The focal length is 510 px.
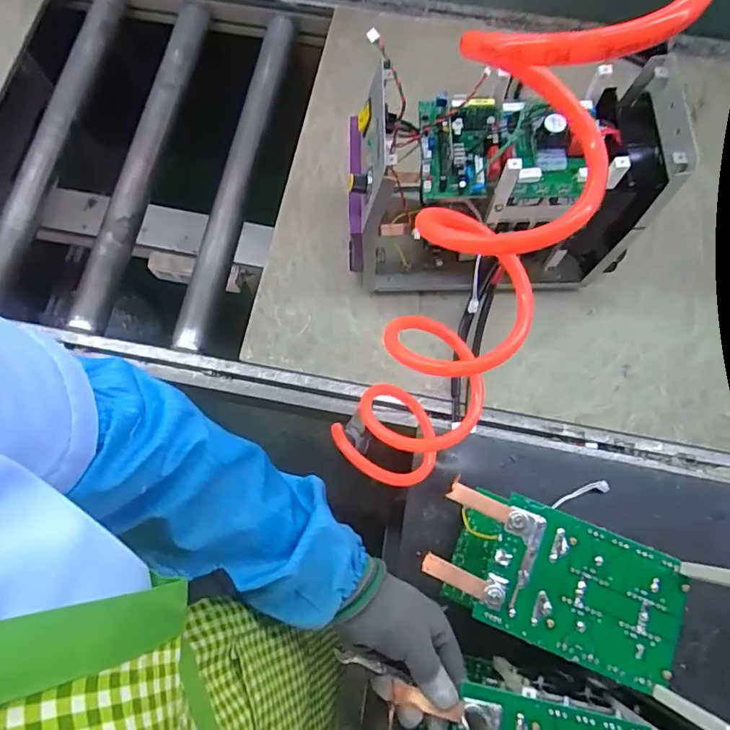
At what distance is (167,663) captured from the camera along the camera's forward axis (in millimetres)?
210

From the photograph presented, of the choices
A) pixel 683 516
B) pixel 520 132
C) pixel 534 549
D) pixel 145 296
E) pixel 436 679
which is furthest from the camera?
pixel 145 296

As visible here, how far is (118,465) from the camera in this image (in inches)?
11.53

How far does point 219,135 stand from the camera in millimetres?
1227

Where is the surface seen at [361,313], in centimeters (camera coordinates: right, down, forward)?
(-0.5, -6.7, 66.5)

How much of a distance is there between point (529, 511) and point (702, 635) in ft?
0.892

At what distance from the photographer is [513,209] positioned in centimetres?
54.1

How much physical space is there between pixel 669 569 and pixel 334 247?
515 mm

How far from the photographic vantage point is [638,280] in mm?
685

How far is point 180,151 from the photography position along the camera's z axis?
1.274m

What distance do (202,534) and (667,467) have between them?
53.7cm

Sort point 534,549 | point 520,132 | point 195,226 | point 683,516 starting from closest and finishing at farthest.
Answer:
1. point 534,549
2. point 520,132
3. point 683,516
4. point 195,226

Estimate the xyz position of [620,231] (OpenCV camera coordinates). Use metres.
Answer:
(0.277, -0.144, 0.557)

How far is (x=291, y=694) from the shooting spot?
1.405 ft

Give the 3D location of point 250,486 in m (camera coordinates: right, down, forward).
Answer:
(-0.082, 0.087, 0.368)

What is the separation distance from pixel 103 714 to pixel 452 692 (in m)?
0.323

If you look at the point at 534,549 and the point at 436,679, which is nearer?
the point at 436,679

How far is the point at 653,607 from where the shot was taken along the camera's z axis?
437 millimetres

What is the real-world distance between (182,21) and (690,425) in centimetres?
99.0

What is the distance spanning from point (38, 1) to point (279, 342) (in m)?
0.695

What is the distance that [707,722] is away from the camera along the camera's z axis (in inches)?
14.08

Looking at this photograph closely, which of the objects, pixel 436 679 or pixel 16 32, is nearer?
pixel 436 679

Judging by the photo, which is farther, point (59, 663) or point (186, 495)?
point (186, 495)
